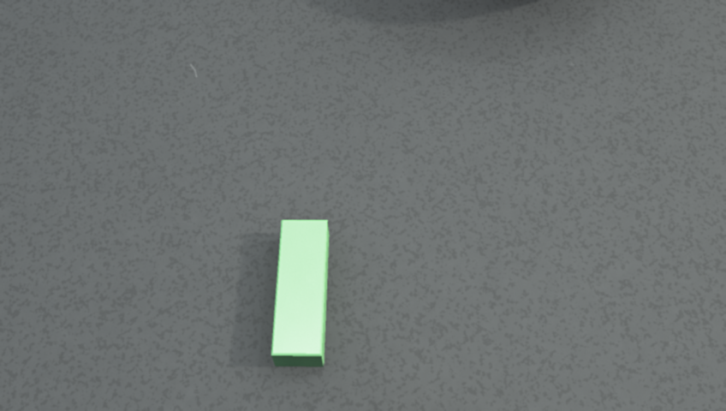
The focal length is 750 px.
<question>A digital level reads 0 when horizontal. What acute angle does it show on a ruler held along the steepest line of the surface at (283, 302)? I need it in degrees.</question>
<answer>0 deg</answer>
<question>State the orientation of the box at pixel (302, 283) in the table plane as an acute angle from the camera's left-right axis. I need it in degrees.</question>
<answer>89 deg</answer>
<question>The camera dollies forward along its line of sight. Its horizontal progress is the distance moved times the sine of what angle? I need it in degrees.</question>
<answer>30 deg</answer>
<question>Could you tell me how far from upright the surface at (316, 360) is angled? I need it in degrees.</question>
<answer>0 deg</answer>
